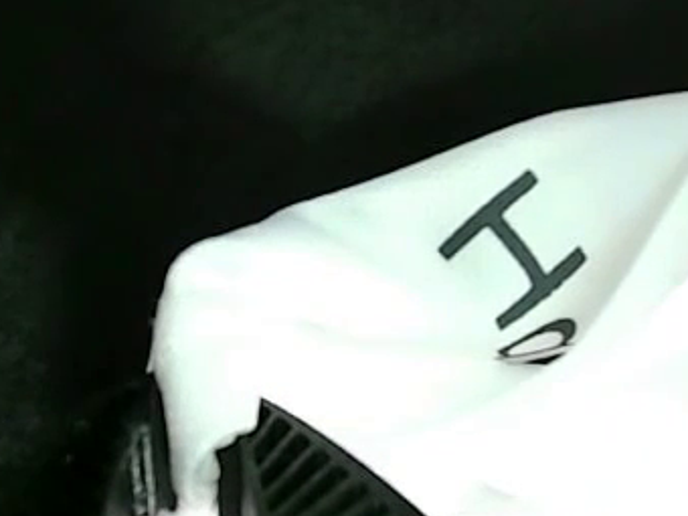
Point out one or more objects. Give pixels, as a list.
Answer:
- white shirt [599,389]

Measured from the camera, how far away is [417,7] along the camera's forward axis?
17.1cm

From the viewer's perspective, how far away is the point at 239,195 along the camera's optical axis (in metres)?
0.17

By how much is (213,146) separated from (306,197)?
0.02 metres

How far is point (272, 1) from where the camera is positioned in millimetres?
168

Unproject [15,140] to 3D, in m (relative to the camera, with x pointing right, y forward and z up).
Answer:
(-0.059, 0.162, 0.021)

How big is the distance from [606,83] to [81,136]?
0.320 feet

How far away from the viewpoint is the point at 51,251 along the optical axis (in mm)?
167

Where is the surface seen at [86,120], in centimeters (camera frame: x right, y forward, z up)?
(-4.7, 16.4, 2.5)

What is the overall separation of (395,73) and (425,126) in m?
0.01

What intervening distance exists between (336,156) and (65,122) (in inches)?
1.98

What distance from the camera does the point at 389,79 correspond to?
17.3cm

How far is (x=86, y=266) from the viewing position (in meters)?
0.17

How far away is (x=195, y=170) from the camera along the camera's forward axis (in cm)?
17.0

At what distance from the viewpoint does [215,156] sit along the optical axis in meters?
0.17
